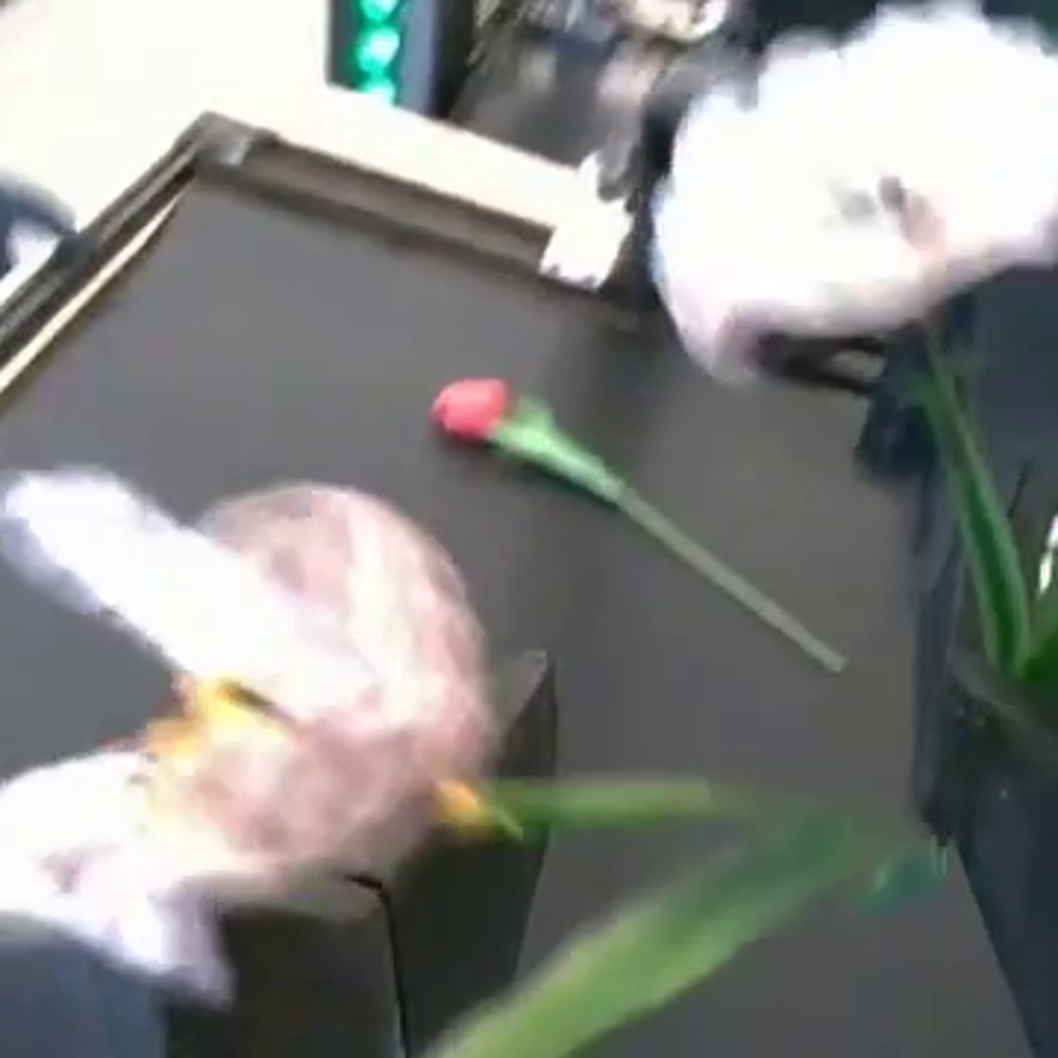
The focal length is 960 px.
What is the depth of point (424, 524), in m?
0.589
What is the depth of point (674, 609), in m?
0.601
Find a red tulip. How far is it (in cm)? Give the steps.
Pixel: (471, 409)
Edges: (433, 409), (509, 409)
Apparent span = 509 - 433 = 76 px
Actual span ≈ 5.1 cm
Depth = focal length × actual span / apparent span = 960 × 5.1 / 76 = 64.4 cm
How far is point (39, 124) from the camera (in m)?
2.091
